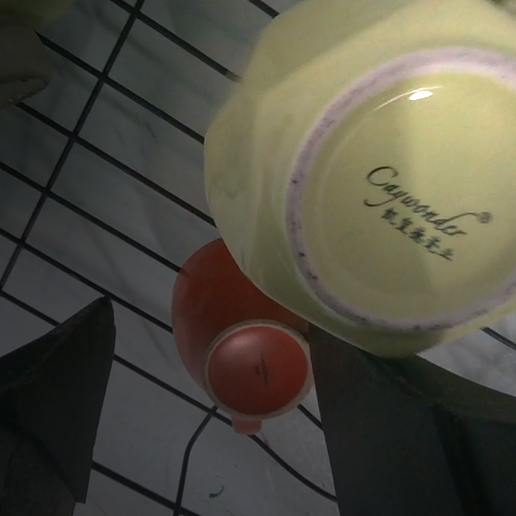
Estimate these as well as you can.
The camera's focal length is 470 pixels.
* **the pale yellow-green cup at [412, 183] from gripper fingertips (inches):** 3.4
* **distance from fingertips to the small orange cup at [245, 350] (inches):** 0.7
